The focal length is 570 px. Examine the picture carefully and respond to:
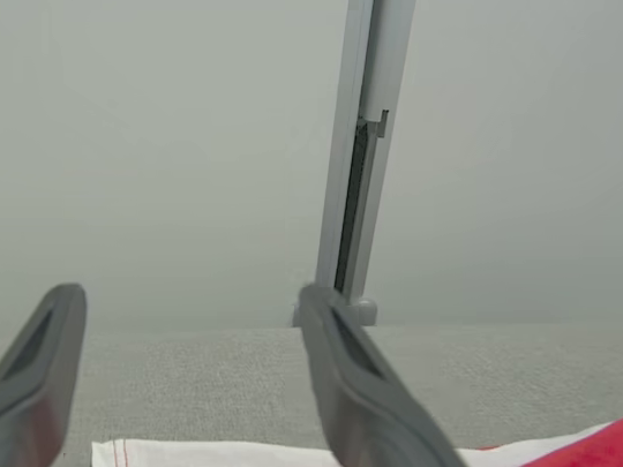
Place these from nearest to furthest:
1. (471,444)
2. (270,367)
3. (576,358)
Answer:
(471,444), (270,367), (576,358)

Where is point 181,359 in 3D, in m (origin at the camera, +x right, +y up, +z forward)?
(-0.096, -0.093, 0.402)

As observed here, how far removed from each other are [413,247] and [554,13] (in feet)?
1.099

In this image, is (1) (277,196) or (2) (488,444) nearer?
(2) (488,444)

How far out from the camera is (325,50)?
687mm

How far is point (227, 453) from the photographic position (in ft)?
0.877

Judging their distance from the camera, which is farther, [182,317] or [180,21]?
[182,317]

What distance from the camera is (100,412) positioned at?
1.073 ft

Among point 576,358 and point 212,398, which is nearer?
point 212,398

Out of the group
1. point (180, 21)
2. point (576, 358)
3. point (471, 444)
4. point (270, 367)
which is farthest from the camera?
point (180, 21)

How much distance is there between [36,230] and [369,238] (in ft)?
1.456

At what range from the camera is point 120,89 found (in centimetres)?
63.2

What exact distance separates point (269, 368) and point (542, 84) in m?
0.576

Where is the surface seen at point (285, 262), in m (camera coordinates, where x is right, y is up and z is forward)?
(-0.037, -0.039, 0.766)

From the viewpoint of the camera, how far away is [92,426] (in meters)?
0.313

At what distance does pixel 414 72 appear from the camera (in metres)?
0.736

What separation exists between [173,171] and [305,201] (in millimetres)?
175

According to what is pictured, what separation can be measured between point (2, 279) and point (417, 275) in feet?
1.867

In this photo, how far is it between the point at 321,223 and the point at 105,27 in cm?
35.9

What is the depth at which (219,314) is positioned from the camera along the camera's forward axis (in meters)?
0.756

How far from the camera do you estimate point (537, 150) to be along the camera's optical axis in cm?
81.7

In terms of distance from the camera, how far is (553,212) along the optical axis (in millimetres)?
859

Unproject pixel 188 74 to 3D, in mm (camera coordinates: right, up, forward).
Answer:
(-144, 186, 649)
